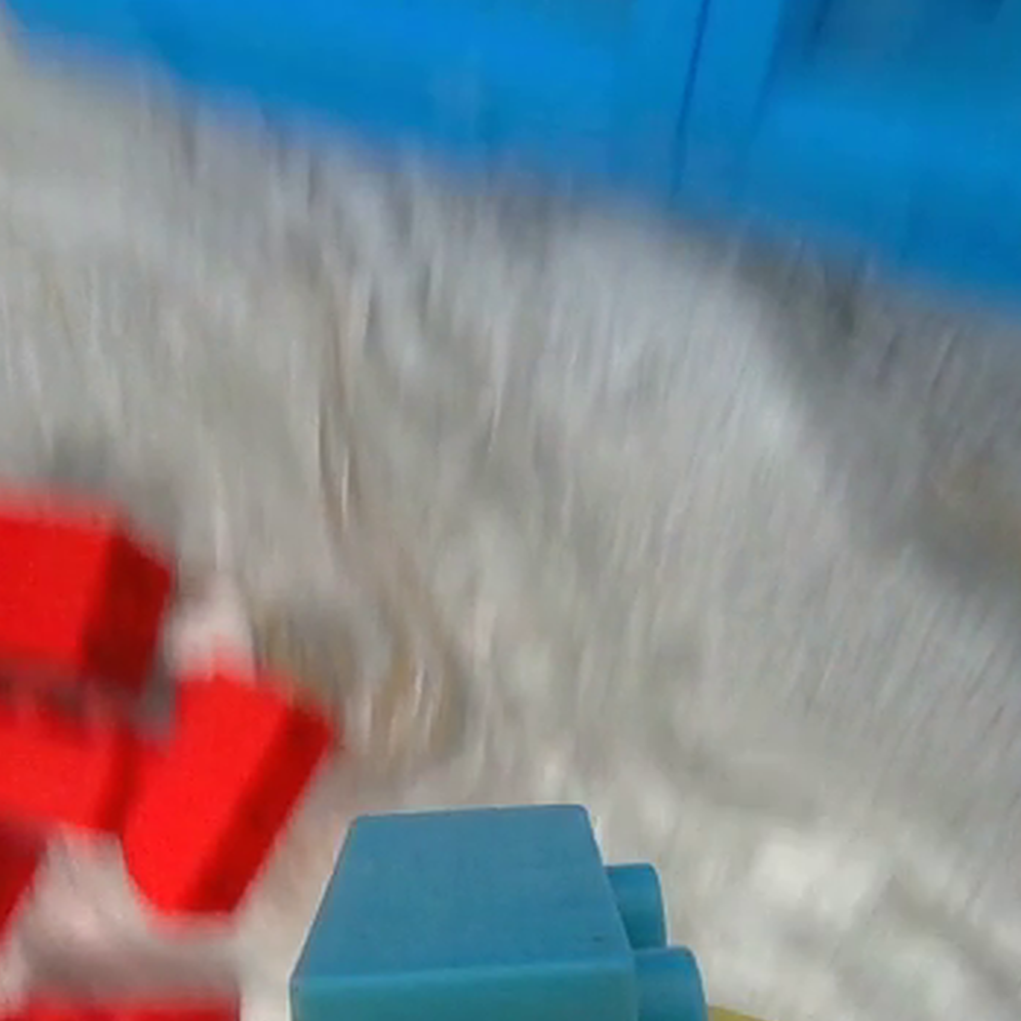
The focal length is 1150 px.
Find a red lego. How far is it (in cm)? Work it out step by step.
Location: (39, 583)
Endpoints: (20, 665), (63, 498)
Span in the image = √((63 - 20)² + (665 - 498)²) = 172 px
Physical span ≈ 3.3 cm
Distance from the camera = focal length · physical span / span in the image = 1150 · 3.3 / 172 = 22.1 cm
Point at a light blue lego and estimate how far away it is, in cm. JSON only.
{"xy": [492, 1004], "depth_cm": 6.6}
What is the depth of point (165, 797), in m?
0.207
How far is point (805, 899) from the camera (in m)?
0.222
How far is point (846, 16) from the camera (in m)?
0.257
